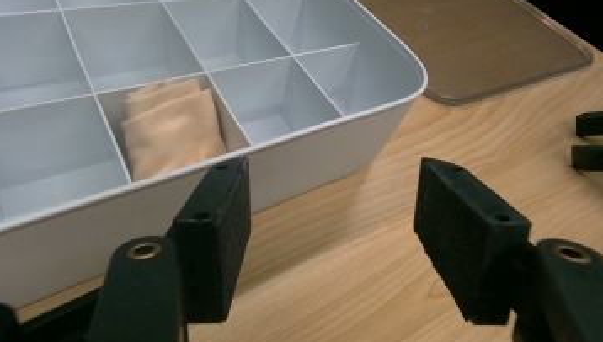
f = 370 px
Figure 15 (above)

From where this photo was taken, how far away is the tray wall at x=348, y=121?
Along the camera's viewing axis, the tray wall at x=348, y=121 is 0.188 meters out.
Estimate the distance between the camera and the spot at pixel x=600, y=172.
In camera coordinates, the spot at pixel x=600, y=172 has a depth of 0.336 meters.
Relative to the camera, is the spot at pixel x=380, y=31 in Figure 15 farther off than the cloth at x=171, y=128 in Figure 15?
yes
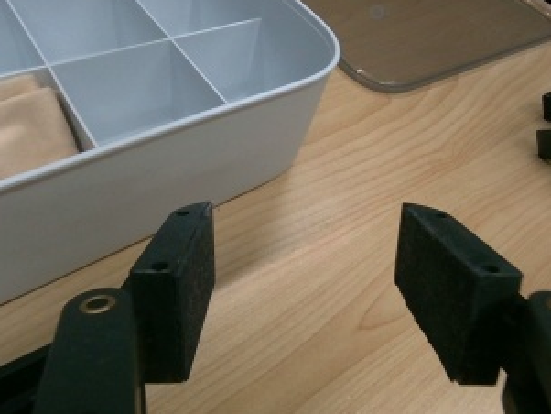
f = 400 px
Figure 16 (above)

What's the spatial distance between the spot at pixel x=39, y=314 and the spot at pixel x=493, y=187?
A string stretched from the spot at pixel x=39, y=314 to the spot at pixel x=493, y=187 would measure 0.278 meters.
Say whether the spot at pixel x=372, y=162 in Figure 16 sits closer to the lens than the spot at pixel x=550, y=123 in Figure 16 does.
yes
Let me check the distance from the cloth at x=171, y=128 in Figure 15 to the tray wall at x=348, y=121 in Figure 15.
The direct distance between the cloth at x=171, y=128 in Figure 15 and the tray wall at x=348, y=121 in Figure 15 works out to 0.095 meters.
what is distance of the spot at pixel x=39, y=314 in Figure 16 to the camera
Looking through the camera, the spot at pixel x=39, y=314 in Figure 16 is about 0.170 meters away.
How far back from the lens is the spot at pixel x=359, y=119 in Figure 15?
Measured from the camera, the spot at pixel x=359, y=119 in Figure 15 is 0.193 meters away.
